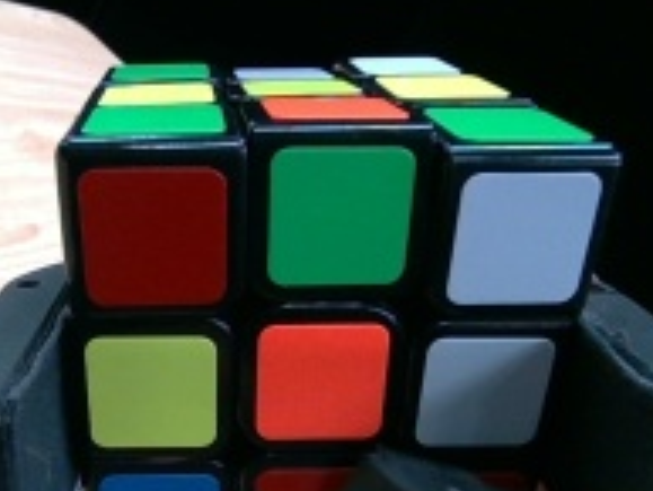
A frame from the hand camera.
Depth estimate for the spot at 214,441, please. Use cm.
About 8.2 cm.
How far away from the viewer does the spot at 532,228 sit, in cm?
The camera is 7.8 cm from the spot at 532,228.
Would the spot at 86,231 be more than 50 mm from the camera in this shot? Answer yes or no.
Yes.
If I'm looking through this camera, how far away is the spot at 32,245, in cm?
The camera is 32.1 cm from the spot at 32,245.
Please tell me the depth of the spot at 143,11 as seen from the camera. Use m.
Its depth is about 1.382 m.
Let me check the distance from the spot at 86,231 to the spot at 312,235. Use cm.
About 2.3 cm apart.
